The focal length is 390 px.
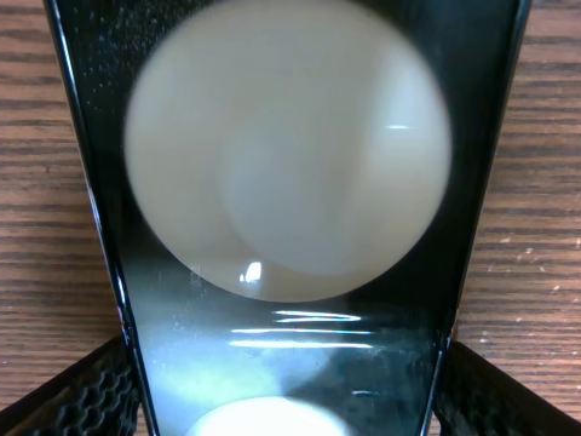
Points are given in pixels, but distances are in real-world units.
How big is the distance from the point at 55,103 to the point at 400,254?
70mm

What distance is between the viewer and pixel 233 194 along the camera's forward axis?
0.223ft

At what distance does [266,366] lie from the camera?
0.09m

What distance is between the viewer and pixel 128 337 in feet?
0.28

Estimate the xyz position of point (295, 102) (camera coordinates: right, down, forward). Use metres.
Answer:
(0.001, -0.018, 0.062)

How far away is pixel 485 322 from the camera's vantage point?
0.09 metres

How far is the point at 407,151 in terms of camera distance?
6.6 cm

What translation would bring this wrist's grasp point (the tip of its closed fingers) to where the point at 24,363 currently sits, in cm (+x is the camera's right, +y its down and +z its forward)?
(-6.8, 0.4, 0.5)

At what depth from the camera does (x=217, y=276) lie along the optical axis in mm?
76

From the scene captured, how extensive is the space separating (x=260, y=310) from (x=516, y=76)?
6.5 cm

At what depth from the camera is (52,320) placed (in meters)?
0.09

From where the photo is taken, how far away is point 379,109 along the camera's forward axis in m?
0.06

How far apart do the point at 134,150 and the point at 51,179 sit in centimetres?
2.7

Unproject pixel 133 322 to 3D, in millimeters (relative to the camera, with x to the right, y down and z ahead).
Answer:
(-33, 22, 82)

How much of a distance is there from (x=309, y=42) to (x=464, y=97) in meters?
0.03

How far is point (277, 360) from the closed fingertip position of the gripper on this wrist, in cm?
0.9

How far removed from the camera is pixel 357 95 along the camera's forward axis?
2.41 inches

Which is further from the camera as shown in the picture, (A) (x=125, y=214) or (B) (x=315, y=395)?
(B) (x=315, y=395)

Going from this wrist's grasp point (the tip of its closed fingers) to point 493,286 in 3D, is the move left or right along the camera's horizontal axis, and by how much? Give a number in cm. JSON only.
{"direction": "right", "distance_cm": 4.5}

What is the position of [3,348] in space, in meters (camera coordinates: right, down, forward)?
(-0.072, 0.033, 0.098)

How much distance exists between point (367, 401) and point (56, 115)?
0.297ft

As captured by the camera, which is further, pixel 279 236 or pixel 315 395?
pixel 315 395

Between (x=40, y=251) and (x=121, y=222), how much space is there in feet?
0.10
